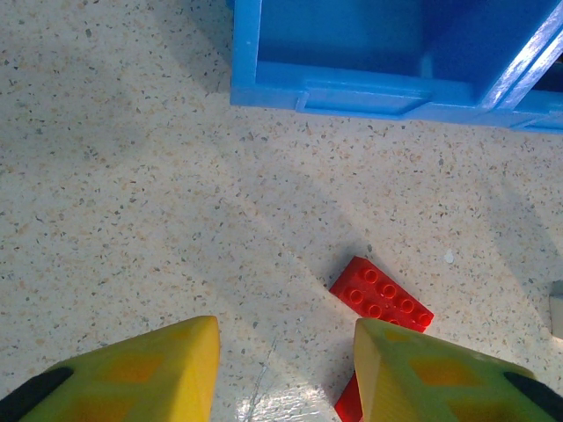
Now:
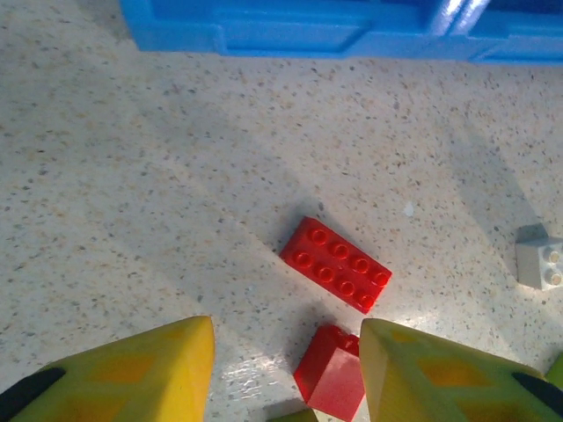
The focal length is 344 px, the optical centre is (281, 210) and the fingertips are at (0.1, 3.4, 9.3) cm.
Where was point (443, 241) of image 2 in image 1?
[480, 288]
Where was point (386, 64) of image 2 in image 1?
[434, 126]
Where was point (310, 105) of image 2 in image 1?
[364, 157]
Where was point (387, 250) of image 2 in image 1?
[427, 293]
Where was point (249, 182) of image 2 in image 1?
[307, 221]
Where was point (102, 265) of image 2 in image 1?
[173, 286]
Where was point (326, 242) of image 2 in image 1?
[376, 281]
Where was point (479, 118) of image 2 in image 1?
[516, 177]
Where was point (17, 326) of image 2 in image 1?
[93, 336]
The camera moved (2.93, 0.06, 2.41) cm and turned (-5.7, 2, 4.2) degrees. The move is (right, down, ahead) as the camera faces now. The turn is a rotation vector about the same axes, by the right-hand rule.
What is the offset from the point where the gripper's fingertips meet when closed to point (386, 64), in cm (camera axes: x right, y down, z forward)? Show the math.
Same point in image 1: (434, 126)
Lens distortion: small
With the camera's turn undone = (434, 126) rotated by (5.7, -2, -4.2) degrees = (416, 79)
Disparity in x = 416 - 386 = 30 px
Pixels from centre = 416 - 281 = 135 px
Depth = (focal length * move right - pixels from centre * move ahead) / disparity = (344 * 2.93 - 135 * 2.41) / 30 = (1007.92 - 325.35) / 30 = 682.57 / 30 = 22.8 cm
Right of the camera = (x - centre x) * depth / focal length = (386 - 281) * 22.8 / 344 = 7.0 cm
Down from the camera = (y - centre y) * depth / focal length = (64 - 210) * 22.8 / 344 = -9.7 cm
Offset = (right, down, depth) - fingertips = (7.0, -9.7, 22.8) - (0.1, 3.4, 9.3) = (6.9, -13.1, 13.5) cm
Is that point where the fingertips would close? no
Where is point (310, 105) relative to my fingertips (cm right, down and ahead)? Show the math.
Same point in image 1: (364, 157)
Lens distortion: small
With the camera's turn undone = (364, 157) rotated by (5.7, -2, -4.2) degrees = (348, 116)
Disparity in x = 348 - 310 = 38 px
Pixels from centre = 348 - 281 = 67 px
Depth = (focal length * move right - pixels from centre * move ahead) / disparity = (344 * 2.93 - 67 * 2.41) / 38 = (1007.92 - 161.47) / 38 = 846.45 / 38 = 22.3 cm
Right of the camera = (x - centre x) * depth / focal length = (310 - 281) * 22.3 / 344 = 1.9 cm
Down from the camera = (y - centre y) * depth / focal length = (105 - 210) * 22.3 / 344 = -6.8 cm
Offset = (right, down, depth) - fingertips = (1.9, -6.8, 22.3) - (0.1, 3.4, 9.3) = (1.8, -10.2, 13.0) cm
Is that point where the fingertips would close? no
